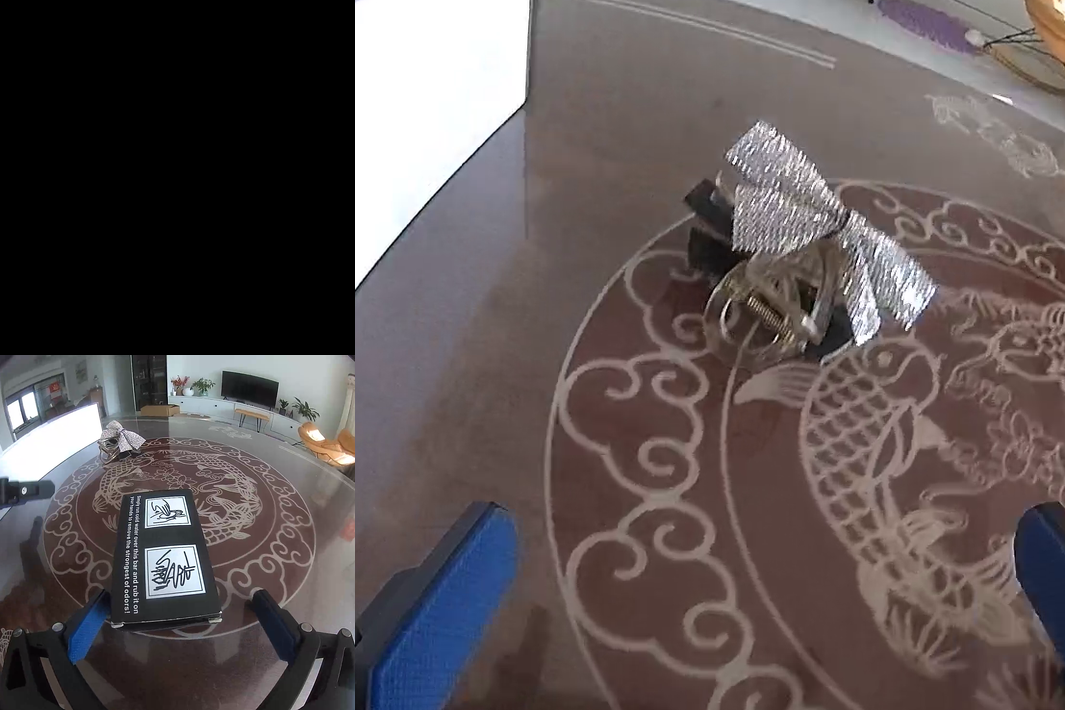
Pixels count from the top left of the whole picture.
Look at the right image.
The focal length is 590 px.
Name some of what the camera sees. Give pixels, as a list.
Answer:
- round glass table [970, 489]

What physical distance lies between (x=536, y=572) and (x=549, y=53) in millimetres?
286

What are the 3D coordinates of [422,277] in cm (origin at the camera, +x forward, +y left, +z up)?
(19.5, 10.4, 2.7)

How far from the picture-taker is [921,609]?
0.507 feet

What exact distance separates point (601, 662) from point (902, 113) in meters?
0.342

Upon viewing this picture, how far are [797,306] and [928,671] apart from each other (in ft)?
0.402

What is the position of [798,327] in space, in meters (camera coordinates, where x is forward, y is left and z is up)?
(0.195, -0.029, 0.009)

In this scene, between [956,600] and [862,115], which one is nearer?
[956,600]

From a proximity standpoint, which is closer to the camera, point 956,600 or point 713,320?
point 956,600

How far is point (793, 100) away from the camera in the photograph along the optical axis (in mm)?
316

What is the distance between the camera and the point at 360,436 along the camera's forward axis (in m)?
0.155

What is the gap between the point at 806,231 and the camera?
181 mm

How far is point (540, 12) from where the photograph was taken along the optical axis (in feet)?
1.113

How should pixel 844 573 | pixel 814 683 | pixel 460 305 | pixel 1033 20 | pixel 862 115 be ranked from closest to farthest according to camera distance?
pixel 814 683, pixel 844 573, pixel 460 305, pixel 862 115, pixel 1033 20

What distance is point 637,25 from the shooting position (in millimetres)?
346

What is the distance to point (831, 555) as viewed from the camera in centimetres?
16.2

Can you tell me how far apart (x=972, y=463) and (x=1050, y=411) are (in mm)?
52

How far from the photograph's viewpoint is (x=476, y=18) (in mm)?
198
